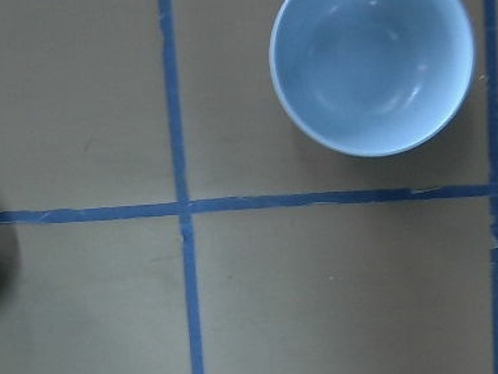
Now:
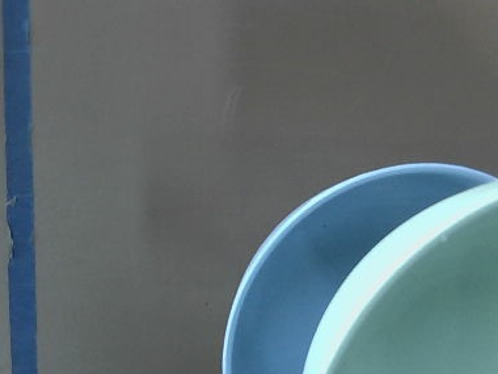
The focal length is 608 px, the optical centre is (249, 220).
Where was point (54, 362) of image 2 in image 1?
[188, 105]
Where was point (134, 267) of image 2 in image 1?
[227, 48]
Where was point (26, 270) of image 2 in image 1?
[171, 54]
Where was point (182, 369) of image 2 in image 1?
[256, 107]
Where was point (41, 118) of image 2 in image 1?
out of view
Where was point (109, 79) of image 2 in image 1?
out of view
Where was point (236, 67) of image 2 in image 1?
out of view
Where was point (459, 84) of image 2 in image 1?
out of view
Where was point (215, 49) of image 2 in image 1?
out of view
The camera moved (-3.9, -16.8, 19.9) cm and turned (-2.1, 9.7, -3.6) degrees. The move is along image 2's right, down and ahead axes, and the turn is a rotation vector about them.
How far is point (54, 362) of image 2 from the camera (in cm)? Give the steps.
Match in image 1: (188, 105)
Lens distortion: small
Without the rotation = (188, 105) rotated by (2.1, -9.7, 3.6) degrees = (89, 71)
Parallax in y = 71 - 362 = -291 px
Pixels from centre = 71 - 220 = -149 px
Depth = (focal length * move down - pixels from centre * move ahead) / parallax = (608 * (-16.8) - (-149) * 19.9) / (-291) = (-10214.4 - (-2965.1)) / (-291) = -7249.3 / (-291) = 24.9 cm
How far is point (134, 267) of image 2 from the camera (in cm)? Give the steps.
Match in image 1: (227, 48)
Lens distortion: small
Without the rotation = (227, 48) rotated by (2.1, -9.7, 3.6) degrees = (134, 16)
Parallax in y = 16 - 267 = -251 px
Pixels from centre = 16 - 220 = -204 px
Depth = (focal length * move down - pixels from centre * move ahead) / parallax = (608 * (-16.8) - (-204) * 19.9) / (-251) = (-10214.4 - (-4059.6)) / (-251) = -6154.8 / (-251) = 24.5 cm
